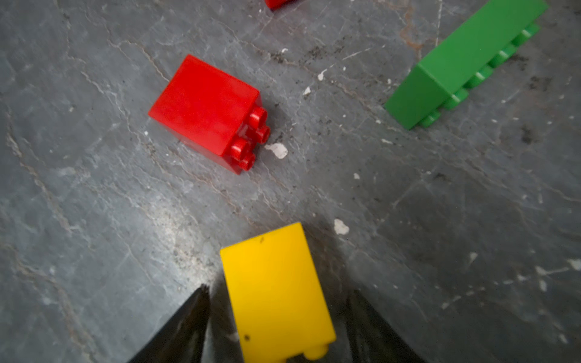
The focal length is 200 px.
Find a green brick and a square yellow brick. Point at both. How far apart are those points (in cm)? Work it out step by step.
Green brick: pixel (465, 60), depth ≈ 8.7 cm
Square yellow brick: pixel (276, 292), depth ≈ 7.3 cm
Difference in the image plane ≈ 11.7 cm
Depth difference = 8.7 - 7.3 = 1.4 cm
Straight-line distance = √(difference in the image plane² + depth difference²) = √(11.7² + 1.4²) = 11.8 cm
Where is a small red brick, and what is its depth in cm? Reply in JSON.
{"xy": [204, 109], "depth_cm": 8.6}
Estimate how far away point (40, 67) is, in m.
0.132
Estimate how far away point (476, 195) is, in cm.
10.5
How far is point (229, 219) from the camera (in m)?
0.108
